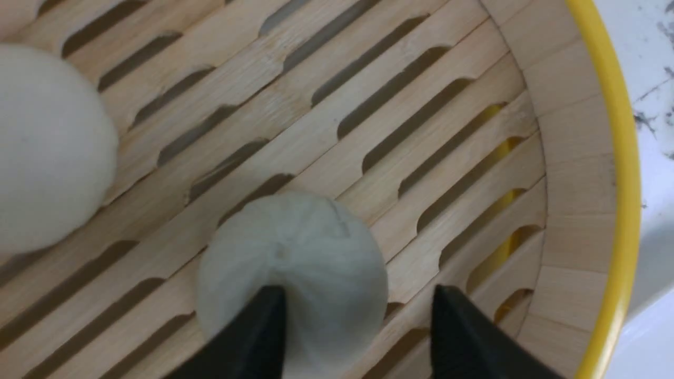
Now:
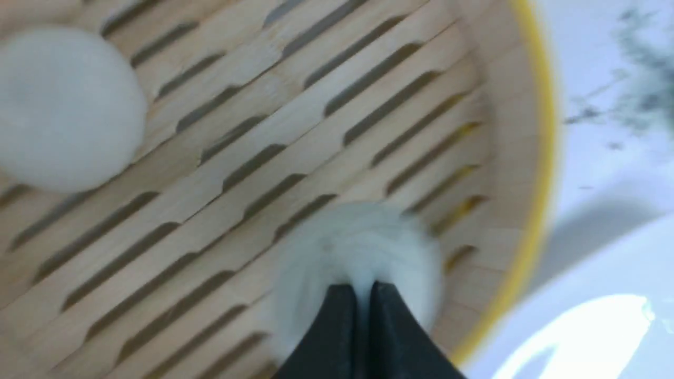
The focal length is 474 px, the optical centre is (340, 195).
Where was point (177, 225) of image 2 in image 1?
[161, 281]
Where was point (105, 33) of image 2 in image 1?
[66, 53]
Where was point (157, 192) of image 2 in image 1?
[135, 241]
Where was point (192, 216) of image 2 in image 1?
[180, 268]
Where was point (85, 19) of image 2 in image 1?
[41, 35]
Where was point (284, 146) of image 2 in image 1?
[291, 176]
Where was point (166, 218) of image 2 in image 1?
[147, 272]
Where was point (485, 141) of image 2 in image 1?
[533, 159]
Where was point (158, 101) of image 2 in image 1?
[133, 129]
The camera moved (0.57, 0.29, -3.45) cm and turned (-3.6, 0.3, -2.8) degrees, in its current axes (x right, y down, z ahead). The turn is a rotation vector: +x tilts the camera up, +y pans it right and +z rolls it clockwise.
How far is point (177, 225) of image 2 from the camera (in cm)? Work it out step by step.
Match in image 1: (161, 281)
Lens distortion: small
Without the rotation = (161, 281) rotated by (3.6, -0.3, 2.8) degrees = (157, 242)
Disparity in x = 157 - 177 = -20 px
Pixels from centre = 157 - 340 = -183 px
Depth = (focal length * move right - pixels from centre * move ahead) / disparity = (474 * 0.57 - (-183) * (-3.45)) / (-20) = (270.18 - 631.35) / (-20) = -361.17 / (-20) = 18.1 cm
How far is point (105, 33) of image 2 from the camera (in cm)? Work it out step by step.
Match in image 1: (66, 53)
Lens distortion: small
Without the rotation = (66, 53) rotated by (3.6, -0.3, 2.8) degrees = (65, 6)
Disparity in x = 65 - 105 = -40 px
Pixels from centre = 65 - 340 = -275 px
Depth = (focal length * move right - pixels from centre * move ahead) / disparity = (474 * 0.57 - (-275) * (-3.45)) / (-40) = (270.18 - 948.75) / (-40) = -678.57 / (-40) = 17.0 cm
